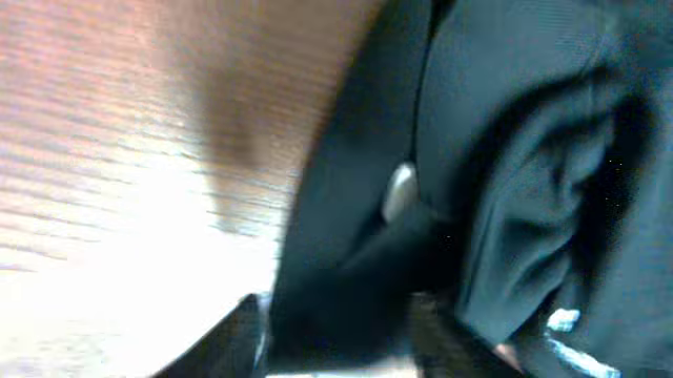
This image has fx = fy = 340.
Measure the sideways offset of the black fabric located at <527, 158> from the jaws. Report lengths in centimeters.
right 8.7

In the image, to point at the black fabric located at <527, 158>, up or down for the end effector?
up

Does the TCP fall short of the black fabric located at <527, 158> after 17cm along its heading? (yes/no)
No

